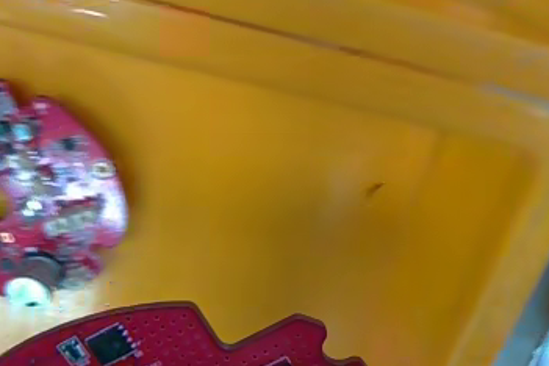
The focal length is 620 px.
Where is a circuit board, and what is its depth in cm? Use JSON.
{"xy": [58, 196], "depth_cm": 22.9}
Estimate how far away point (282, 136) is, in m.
0.24
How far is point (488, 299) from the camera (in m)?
0.20
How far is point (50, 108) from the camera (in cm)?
21.8
